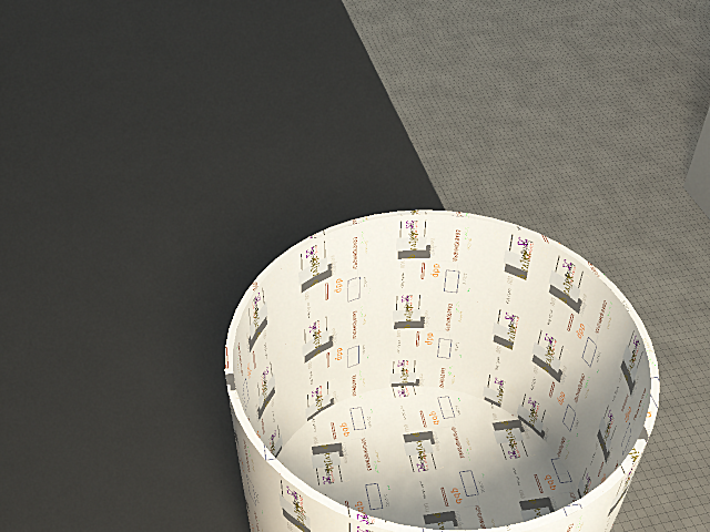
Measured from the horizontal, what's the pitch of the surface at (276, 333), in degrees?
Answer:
89°
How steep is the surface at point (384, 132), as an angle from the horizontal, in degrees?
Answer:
0°
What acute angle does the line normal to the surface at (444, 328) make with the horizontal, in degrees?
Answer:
1°
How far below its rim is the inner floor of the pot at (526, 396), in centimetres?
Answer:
16.6 cm
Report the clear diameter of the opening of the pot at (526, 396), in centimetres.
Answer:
22.2 cm
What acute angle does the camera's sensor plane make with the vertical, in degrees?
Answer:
43°
